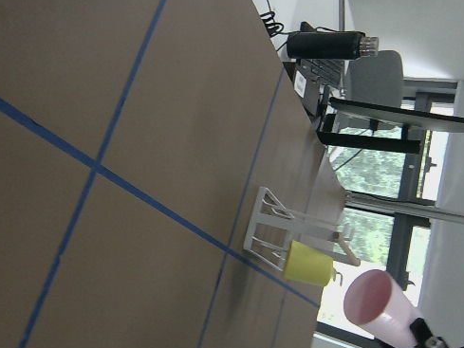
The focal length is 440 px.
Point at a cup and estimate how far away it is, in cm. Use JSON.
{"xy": [308, 265], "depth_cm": 80.9}
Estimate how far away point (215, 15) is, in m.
0.67
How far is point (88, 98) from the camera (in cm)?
47.3
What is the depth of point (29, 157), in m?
0.42
